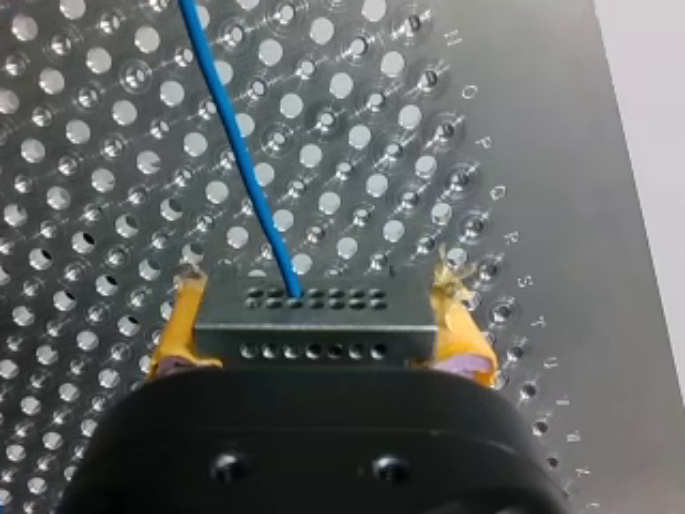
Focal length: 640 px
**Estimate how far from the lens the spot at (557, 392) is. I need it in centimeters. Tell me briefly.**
I'd say 28.7 centimeters.

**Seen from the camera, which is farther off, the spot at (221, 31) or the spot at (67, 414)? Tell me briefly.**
The spot at (67, 414) is further away.

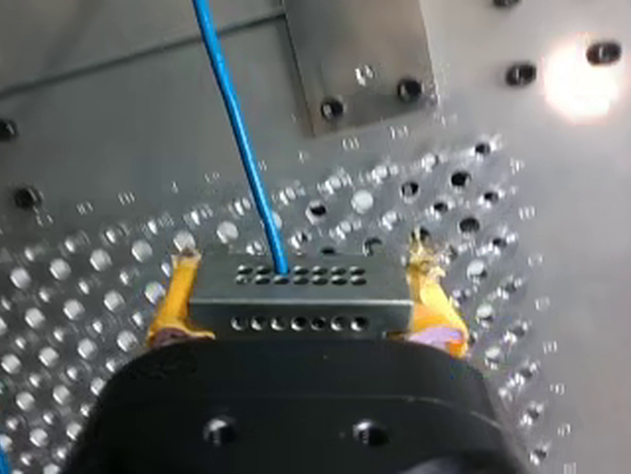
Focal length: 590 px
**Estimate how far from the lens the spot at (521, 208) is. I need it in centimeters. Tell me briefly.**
I'd say 24.4 centimeters.

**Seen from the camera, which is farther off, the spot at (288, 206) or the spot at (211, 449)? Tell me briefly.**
The spot at (288, 206) is further away.

